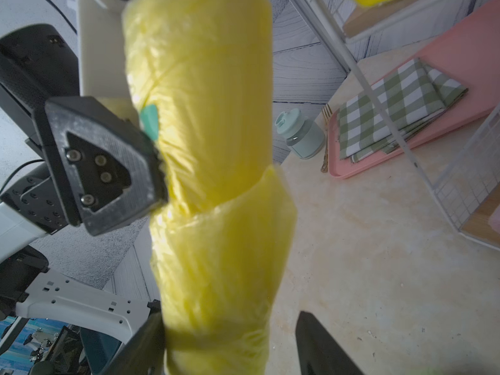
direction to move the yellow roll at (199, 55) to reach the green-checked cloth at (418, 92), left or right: right
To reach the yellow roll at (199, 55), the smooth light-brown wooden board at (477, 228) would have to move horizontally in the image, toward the left.
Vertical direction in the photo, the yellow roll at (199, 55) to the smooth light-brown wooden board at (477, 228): down.
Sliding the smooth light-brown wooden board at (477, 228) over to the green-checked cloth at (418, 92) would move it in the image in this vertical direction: up.
